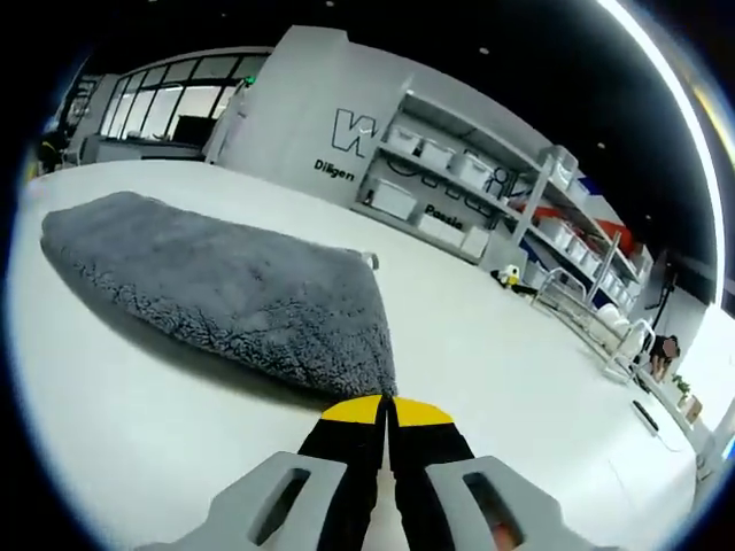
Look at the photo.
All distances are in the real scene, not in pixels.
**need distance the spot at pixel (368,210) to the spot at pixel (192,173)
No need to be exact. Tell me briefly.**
5 ft or so.

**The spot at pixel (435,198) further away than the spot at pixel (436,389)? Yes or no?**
Yes.

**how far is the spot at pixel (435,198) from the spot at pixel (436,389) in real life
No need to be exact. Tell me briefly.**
Around 9 ft.

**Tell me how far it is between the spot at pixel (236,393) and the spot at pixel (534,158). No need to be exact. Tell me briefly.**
Roughly 11 ft.

